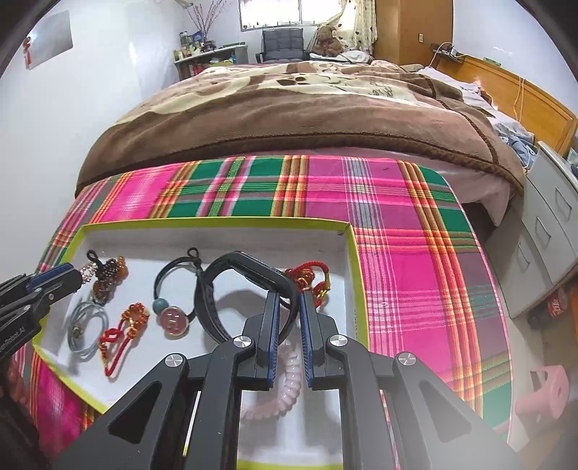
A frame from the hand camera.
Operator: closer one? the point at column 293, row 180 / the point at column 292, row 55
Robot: The point at column 293, row 180
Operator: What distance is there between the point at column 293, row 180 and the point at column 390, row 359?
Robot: 196 mm
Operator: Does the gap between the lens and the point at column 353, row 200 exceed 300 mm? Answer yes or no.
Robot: No
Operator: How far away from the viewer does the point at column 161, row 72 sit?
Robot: 1471 mm
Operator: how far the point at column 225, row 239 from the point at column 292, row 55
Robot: 2521 mm
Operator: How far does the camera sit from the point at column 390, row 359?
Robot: 68 mm
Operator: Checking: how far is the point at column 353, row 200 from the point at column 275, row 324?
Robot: 154 mm
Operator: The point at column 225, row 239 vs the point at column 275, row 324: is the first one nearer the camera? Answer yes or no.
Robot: No
